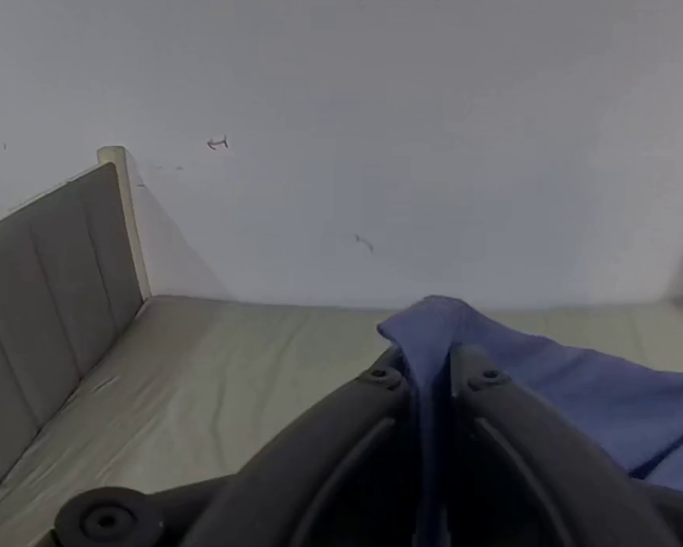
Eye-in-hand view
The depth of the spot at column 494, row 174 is 90.0 cm.
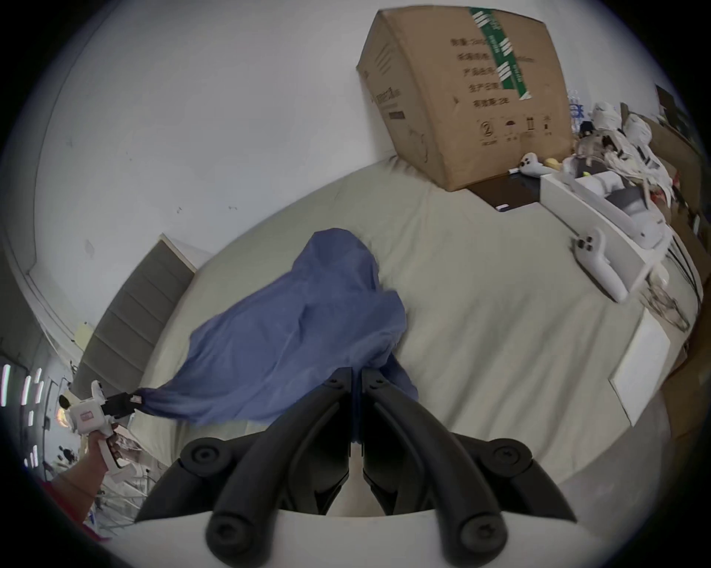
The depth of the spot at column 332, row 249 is 45.0 cm.
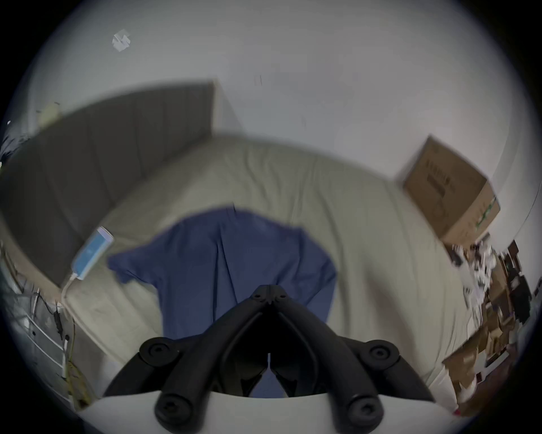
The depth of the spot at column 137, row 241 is 28.0 cm.
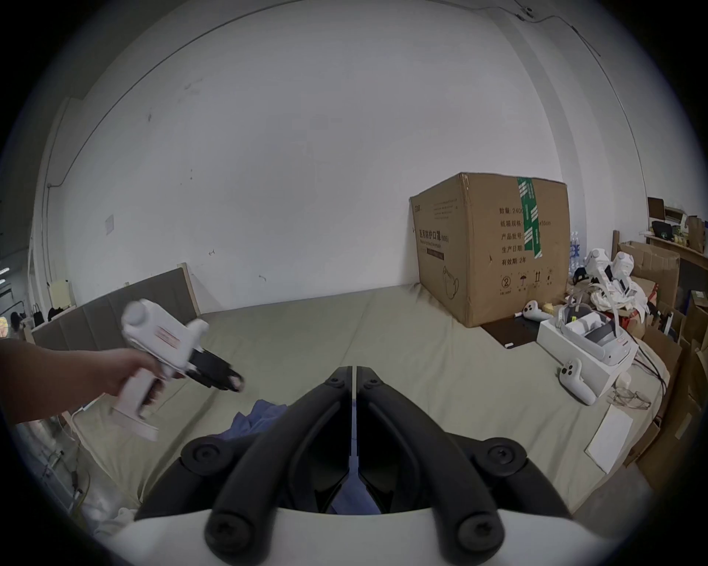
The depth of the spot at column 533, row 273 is 56.2 cm.
